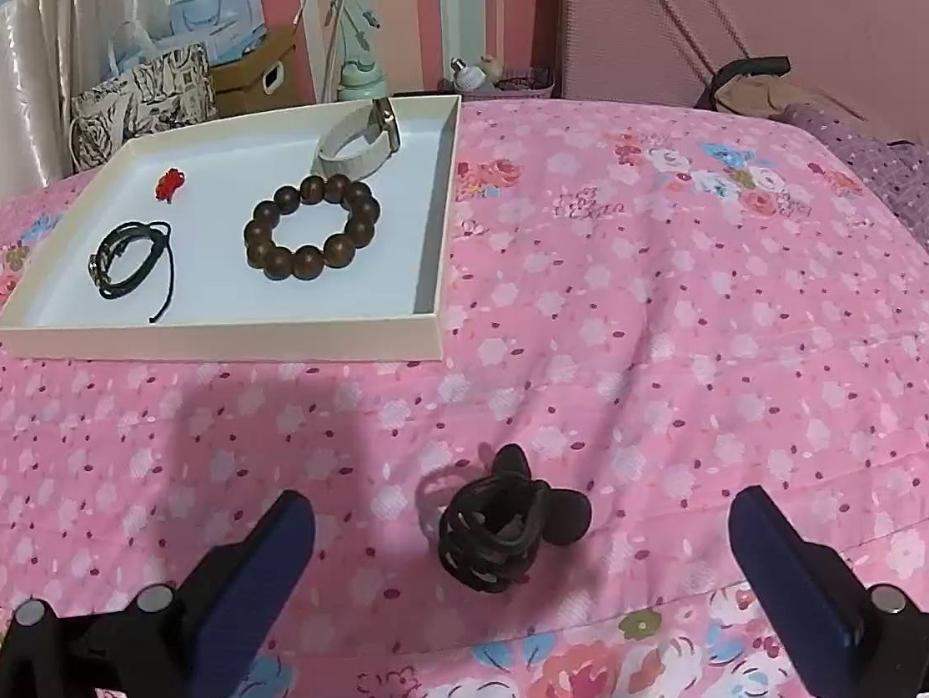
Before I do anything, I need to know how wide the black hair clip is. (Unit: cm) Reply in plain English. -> It measures about 3.6 centimeters.
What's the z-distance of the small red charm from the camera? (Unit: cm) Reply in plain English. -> Roughly 34.4 centimeters.
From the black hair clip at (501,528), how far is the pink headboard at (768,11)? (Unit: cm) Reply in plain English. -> Looks like 108.5 centimeters.
